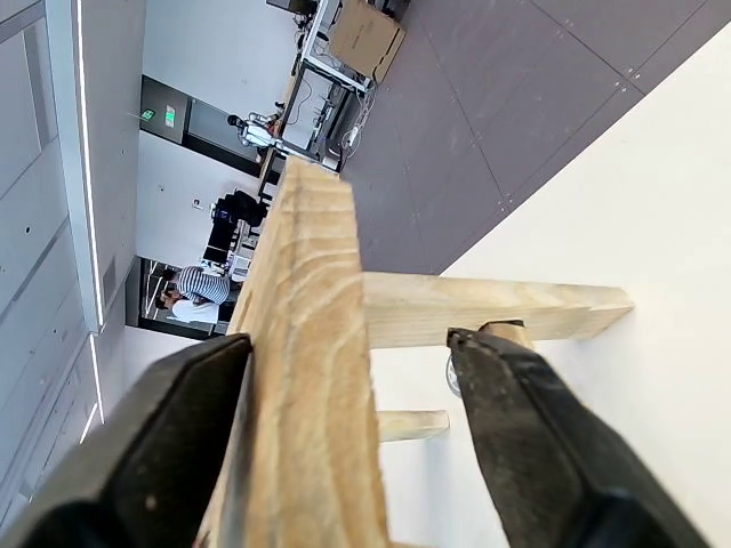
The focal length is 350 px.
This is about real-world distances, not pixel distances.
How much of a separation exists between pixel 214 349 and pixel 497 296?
128 mm

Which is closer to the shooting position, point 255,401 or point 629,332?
point 255,401

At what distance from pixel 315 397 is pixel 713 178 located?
0.264 meters

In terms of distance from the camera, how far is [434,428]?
33.8cm

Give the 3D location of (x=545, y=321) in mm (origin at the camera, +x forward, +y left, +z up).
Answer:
(197, -106, -9)

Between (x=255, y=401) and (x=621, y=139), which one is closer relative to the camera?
(x=255, y=401)

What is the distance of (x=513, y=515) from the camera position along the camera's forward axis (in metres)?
0.067

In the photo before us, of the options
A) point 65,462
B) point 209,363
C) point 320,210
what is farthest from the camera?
point 320,210

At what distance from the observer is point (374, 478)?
0.063 m

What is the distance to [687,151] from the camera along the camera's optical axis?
212 mm

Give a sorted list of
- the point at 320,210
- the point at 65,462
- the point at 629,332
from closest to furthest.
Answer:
the point at 65,462 → the point at 320,210 → the point at 629,332

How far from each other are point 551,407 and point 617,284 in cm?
22.1

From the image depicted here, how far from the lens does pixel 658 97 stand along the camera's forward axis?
232 mm

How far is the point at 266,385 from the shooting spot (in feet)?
0.243

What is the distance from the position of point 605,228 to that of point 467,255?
135mm

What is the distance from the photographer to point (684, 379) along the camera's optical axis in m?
0.190

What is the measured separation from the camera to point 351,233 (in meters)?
0.103

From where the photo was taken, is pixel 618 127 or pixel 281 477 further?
pixel 618 127

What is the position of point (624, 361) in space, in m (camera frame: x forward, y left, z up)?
(0.219, -0.167, -0.035)

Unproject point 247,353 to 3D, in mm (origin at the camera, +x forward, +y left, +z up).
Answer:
(90, 29, -12)

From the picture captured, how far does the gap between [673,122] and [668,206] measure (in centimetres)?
5.7

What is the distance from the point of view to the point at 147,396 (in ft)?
0.207
